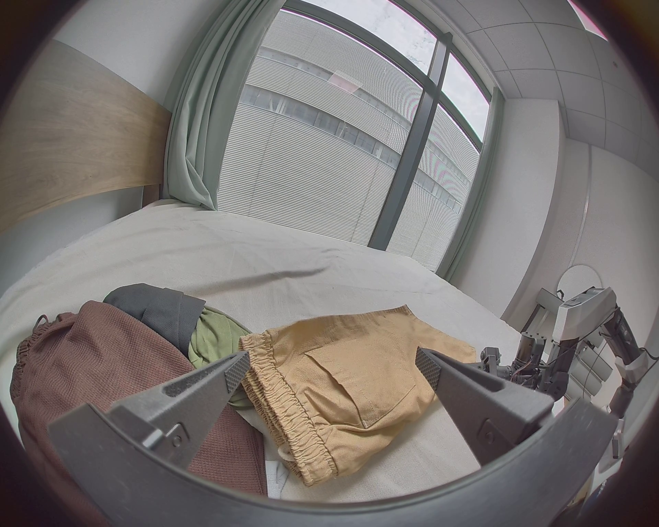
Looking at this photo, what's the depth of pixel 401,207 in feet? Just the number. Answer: 4.5
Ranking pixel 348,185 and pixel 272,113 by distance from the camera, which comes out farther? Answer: pixel 348,185
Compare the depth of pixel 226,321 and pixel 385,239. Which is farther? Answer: pixel 385,239
